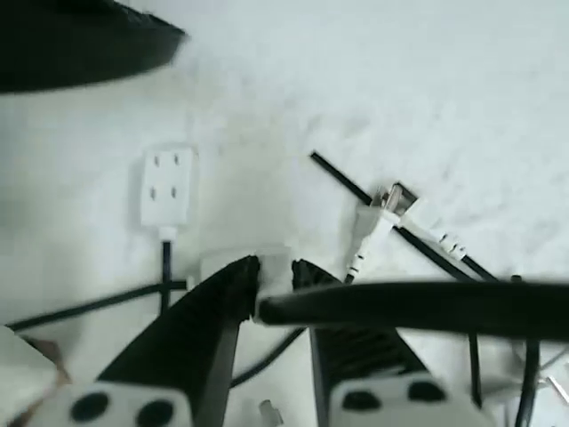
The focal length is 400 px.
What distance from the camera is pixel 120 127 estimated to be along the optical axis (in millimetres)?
260

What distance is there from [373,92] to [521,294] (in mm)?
227

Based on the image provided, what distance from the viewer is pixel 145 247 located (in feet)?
0.747

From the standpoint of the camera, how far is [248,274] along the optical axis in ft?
0.419

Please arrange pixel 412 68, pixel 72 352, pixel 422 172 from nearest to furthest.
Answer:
pixel 72 352 < pixel 422 172 < pixel 412 68

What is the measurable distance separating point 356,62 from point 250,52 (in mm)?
74

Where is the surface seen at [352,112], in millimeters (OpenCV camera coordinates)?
(38, -65, 257)

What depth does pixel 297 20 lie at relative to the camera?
0.290m

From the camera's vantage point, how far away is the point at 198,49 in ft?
0.929

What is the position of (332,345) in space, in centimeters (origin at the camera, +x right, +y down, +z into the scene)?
(0.9, 3.1, 9.4)

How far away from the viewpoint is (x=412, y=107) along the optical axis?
0.256 m

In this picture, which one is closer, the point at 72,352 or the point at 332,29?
the point at 72,352

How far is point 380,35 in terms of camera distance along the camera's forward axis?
281 mm

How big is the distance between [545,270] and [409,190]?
0.267ft

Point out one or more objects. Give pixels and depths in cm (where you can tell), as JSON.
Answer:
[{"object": "thick dark cable", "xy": [400, 303]}, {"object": "white block", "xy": [218, 261]}, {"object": "corded socket", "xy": [167, 186], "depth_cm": 23.8}, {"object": "loose plug", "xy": [381, 214], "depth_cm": 22.3}]

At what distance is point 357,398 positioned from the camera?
7.6 cm

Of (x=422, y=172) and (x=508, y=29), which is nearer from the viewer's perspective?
(x=422, y=172)

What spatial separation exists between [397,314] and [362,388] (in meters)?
0.023
